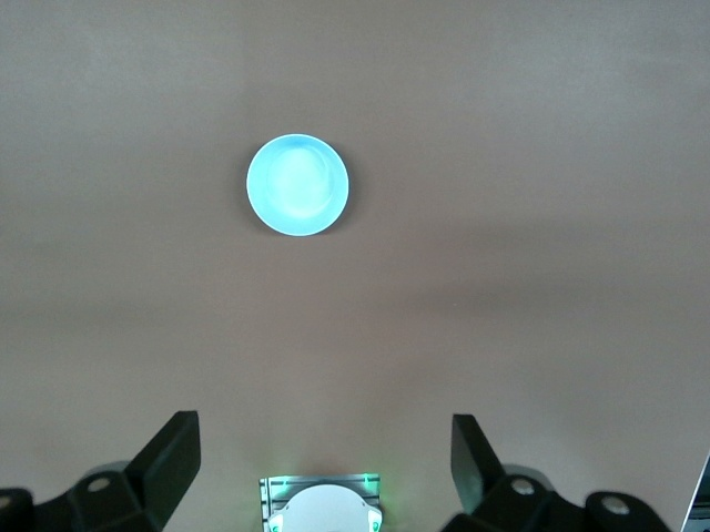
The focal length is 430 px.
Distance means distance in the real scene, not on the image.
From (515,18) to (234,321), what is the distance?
525mm

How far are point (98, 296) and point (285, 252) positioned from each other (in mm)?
261

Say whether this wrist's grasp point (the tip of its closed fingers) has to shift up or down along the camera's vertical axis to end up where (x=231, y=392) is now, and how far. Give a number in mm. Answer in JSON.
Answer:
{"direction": "down", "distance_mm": 125}

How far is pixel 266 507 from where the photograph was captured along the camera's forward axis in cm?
70.3

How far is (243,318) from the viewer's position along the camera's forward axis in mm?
598

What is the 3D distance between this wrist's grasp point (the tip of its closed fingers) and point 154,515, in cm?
6.6

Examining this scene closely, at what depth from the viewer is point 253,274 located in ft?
1.904

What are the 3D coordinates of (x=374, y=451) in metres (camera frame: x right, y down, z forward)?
(0.026, 0.294, 0.682)

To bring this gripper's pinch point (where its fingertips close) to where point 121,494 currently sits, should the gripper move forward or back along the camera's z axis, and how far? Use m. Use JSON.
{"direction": "back", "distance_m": 0.061}

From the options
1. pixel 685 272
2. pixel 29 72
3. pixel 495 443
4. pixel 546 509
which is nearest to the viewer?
pixel 546 509

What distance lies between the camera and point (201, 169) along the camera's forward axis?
0.535m

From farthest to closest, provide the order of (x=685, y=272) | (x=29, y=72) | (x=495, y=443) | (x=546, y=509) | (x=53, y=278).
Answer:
(x=495, y=443) → (x=685, y=272) → (x=53, y=278) → (x=29, y=72) → (x=546, y=509)

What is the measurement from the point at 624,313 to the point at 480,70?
41.1 cm

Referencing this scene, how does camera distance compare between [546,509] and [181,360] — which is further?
[181,360]

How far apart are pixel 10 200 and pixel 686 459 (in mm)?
1095

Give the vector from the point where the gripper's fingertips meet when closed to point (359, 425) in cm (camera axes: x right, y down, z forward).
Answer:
(1.4, 18.5, 50.1)

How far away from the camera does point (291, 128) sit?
1.729 feet

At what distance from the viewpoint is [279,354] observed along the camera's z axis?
61.9 centimetres

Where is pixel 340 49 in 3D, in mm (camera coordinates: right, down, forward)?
(-21, -258, 503)

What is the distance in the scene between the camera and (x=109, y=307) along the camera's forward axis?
58.1cm

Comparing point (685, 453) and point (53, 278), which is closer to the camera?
point (53, 278)

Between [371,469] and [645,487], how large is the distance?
486mm

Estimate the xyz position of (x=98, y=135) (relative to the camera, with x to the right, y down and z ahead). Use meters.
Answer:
(-0.314, -0.160, 0.514)

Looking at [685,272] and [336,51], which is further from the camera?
[685,272]

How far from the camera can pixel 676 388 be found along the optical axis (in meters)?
0.681

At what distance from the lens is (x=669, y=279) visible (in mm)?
622

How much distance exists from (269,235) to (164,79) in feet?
0.723
